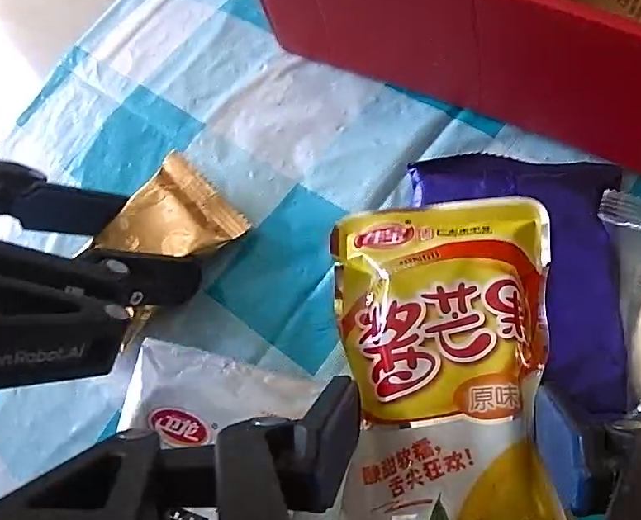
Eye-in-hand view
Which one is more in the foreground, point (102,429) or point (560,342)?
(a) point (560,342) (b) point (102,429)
(a) point (560,342)

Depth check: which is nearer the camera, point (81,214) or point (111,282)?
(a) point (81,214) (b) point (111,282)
(b) point (111,282)

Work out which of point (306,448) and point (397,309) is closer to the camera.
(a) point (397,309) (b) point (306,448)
(b) point (306,448)

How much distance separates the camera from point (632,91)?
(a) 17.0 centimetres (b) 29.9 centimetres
(a) 17.0 centimetres

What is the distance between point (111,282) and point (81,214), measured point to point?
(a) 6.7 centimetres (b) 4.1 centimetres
(a) 6.7 centimetres

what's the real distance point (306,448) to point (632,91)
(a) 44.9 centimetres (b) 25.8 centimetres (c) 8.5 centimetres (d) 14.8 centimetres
(d) 14.8 centimetres

